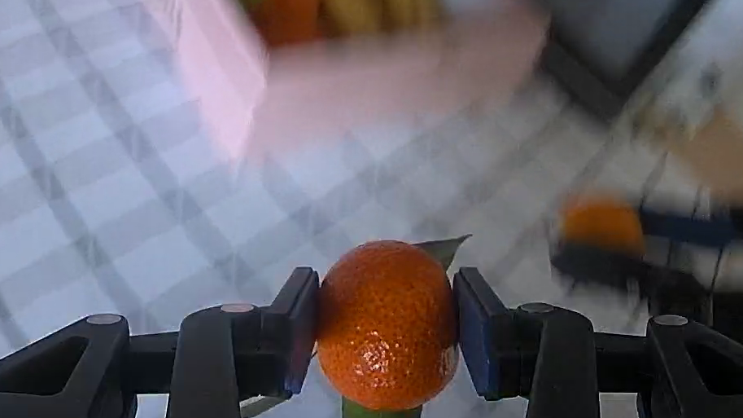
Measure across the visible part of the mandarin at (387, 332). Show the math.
Actual size: about 3.8 cm
Endpoints: (387, 240), (387, 411)
Size in the image = 411 - 240 = 171 px
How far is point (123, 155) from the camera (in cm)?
25.9
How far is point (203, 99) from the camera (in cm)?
28.6
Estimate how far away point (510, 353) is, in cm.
9.7
